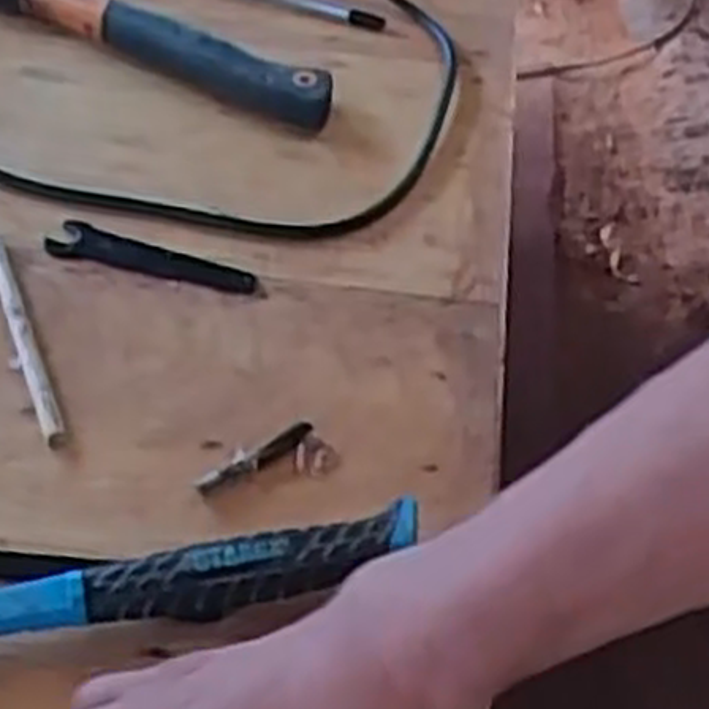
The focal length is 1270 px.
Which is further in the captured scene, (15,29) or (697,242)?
(697,242)

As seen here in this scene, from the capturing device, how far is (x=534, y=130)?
86.00 inches

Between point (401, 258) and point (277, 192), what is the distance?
8.2cm

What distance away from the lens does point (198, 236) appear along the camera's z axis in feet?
2.205

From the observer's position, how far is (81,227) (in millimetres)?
671

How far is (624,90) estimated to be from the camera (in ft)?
7.414

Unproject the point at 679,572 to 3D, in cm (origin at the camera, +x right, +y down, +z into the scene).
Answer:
(10.0, 6.7, 39.6)

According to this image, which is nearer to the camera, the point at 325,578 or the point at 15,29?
the point at 325,578

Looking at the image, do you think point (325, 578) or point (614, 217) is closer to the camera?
point (325, 578)

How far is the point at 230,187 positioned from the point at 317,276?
8.1 cm

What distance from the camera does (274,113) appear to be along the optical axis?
74.3 centimetres

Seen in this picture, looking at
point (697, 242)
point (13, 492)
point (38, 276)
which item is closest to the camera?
point (13, 492)

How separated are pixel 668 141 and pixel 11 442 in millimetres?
1748

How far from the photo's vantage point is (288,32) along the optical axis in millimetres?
813

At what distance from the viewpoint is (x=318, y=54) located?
31.32 inches

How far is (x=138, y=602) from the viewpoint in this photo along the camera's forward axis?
19.59 inches

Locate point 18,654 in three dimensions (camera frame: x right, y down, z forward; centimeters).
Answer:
(-13.3, 11.8, 49.2)

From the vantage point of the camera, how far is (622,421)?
0.413 m

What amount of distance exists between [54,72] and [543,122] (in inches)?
60.77

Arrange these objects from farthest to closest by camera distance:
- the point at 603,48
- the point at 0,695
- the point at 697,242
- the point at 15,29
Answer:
1. the point at 603,48
2. the point at 697,242
3. the point at 15,29
4. the point at 0,695

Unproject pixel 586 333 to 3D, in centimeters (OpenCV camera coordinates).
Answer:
(33.3, -3.1, 184.8)

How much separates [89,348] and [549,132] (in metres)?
1.688

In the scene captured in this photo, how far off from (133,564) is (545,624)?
18.4 cm
